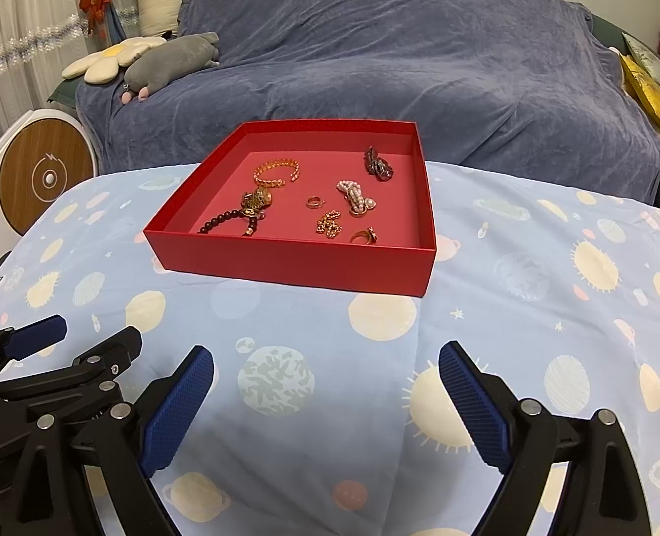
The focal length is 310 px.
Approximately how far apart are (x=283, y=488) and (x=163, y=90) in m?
1.207

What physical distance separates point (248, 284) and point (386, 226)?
141mm

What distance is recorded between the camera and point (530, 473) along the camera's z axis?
1.64 inches

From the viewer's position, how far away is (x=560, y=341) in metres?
0.188

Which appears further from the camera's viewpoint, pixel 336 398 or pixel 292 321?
pixel 292 321

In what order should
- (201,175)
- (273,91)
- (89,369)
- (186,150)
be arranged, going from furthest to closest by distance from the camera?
1. (186,150)
2. (273,91)
3. (201,175)
4. (89,369)

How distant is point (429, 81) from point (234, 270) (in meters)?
0.756

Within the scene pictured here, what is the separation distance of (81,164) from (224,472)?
1242 mm

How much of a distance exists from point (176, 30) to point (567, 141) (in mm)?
1869

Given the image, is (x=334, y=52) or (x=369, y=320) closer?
(x=369, y=320)

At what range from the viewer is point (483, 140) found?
69.3 cm

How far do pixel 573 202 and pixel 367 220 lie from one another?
298mm

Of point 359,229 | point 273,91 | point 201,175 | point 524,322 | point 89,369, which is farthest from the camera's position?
point 273,91

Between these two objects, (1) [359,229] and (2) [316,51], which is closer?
(1) [359,229]

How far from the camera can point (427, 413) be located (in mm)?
170

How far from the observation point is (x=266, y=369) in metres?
0.197

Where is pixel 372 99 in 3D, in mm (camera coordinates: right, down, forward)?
(114, -442, 711)

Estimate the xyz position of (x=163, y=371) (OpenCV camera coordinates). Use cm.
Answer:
(-12.4, 7.9, 19.5)

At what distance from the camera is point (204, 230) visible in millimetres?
294

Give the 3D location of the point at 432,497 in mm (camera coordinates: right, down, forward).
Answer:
(60, 133, 132)

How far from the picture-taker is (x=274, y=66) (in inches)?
35.31

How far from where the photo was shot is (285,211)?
0.316 metres

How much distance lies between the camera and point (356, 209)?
11.96 inches
